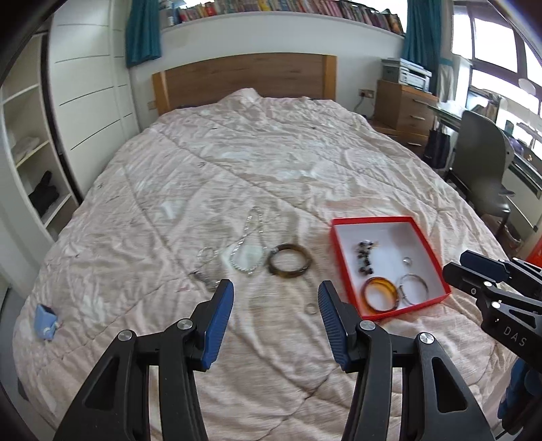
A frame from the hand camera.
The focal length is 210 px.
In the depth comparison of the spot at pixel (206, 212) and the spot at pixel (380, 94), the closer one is the spot at pixel (206, 212).
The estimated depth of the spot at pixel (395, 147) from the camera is 76.3 cm.
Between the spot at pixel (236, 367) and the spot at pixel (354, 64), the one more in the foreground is the spot at pixel (236, 367).
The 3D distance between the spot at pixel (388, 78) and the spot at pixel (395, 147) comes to 125.5 cm.
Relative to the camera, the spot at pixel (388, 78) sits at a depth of 131.0 cm.
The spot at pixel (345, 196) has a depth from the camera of 52.2 cm.
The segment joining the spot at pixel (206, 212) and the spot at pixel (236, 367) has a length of 34.9 cm.
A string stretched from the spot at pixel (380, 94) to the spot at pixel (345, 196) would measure 172.1 cm.
